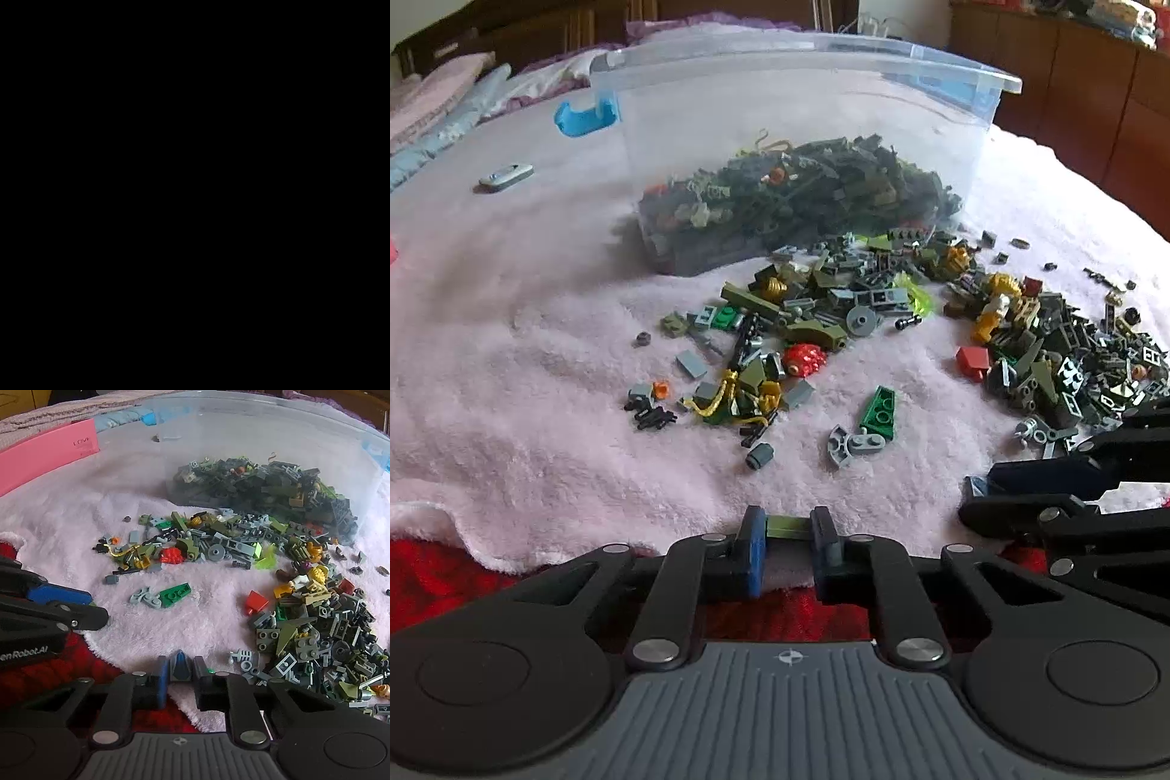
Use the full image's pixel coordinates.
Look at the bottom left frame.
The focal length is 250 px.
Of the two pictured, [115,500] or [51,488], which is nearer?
[115,500]

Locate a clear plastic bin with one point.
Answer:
[262, 445]

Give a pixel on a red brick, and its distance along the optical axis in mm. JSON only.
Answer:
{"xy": [257, 602], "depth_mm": 187}

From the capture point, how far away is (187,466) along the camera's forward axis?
0.882 ft

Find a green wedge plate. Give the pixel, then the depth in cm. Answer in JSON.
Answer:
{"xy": [176, 594], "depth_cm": 19.9}

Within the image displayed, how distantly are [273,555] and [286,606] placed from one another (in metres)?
0.07

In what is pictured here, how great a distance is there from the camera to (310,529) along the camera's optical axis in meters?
0.26

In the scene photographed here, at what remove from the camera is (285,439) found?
0.20 m

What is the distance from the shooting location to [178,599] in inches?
7.73

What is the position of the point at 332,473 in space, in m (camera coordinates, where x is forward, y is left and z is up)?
(0.211, -0.141, 0.116)

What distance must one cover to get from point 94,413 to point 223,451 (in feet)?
3.31

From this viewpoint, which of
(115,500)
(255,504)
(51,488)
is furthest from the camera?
(51,488)

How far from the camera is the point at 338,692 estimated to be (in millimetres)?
137

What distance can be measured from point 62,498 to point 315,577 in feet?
1.21

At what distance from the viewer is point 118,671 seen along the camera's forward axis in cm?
15.5

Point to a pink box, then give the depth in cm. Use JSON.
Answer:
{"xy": [39, 460], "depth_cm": 43.3}

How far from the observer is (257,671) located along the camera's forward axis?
0.15m

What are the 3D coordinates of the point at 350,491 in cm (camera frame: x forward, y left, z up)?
(21.6, -16.5, 10.1)

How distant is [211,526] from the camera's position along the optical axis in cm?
24.5

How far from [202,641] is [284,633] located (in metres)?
0.06

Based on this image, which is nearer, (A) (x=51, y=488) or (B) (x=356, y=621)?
(B) (x=356, y=621)
